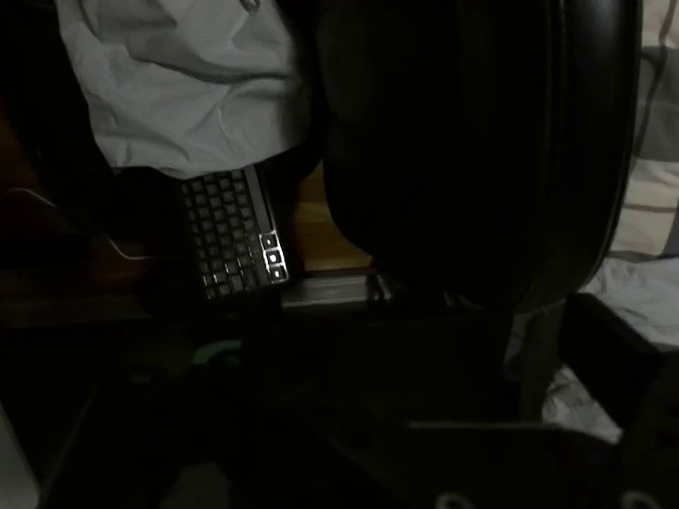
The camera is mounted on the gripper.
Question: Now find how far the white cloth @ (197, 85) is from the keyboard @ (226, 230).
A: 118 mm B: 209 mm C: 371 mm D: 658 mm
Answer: B

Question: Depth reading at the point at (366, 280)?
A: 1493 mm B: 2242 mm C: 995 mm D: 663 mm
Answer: A

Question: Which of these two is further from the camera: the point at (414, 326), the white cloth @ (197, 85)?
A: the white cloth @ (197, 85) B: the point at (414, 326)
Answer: B

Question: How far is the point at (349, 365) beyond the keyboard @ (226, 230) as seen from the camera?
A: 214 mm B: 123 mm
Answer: B

